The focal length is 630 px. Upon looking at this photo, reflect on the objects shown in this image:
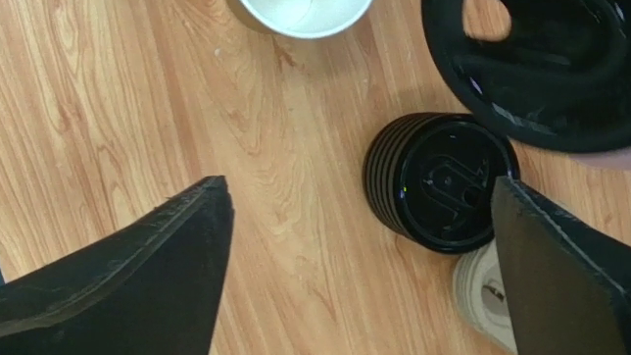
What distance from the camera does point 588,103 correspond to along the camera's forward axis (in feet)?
0.569

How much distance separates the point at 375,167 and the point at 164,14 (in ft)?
0.557

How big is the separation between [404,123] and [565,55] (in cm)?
24.7

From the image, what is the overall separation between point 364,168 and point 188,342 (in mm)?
335

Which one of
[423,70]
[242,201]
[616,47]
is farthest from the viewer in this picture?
[423,70]

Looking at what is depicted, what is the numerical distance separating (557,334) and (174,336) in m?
0.062

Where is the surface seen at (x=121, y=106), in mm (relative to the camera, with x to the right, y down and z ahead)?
(-121, -46, 408)

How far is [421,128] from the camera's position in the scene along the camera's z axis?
15.33 inches

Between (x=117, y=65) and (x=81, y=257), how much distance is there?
328mm

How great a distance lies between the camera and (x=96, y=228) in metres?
0.411

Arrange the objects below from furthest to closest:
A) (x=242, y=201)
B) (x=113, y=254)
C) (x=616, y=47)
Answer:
(x=242, y=201) → (x=616, y=47) → (x=113, y=254)

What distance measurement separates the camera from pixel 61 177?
40.2 centimetres

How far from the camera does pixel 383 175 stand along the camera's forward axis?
0.406 m

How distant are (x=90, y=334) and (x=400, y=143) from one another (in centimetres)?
32.7

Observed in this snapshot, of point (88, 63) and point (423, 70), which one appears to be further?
point (423, 70)

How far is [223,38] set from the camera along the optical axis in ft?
1.384

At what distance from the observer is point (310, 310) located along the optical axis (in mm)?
457

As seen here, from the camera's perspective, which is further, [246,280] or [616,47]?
[246,280]

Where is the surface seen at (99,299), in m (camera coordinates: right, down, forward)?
(-0.026, 0.015, 0.082)

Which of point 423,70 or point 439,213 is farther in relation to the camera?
point 423,70

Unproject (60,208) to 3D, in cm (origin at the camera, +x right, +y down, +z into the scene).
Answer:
(-15.5, 1.8, 40.4)

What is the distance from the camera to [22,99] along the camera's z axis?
39.1 cm

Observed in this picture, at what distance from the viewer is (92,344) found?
7.9cm
